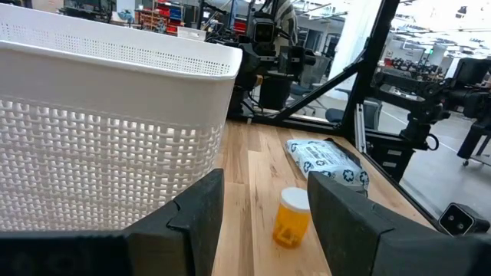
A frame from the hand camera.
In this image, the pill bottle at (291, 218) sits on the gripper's right.
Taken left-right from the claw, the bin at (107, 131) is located 7.5 cm left.
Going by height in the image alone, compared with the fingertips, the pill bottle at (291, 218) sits lower.
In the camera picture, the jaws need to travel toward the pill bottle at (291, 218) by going down.
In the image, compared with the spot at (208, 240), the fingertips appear higher.
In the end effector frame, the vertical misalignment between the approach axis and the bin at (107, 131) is 2.0 cm up.
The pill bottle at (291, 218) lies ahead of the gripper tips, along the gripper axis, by 15.3 cm.
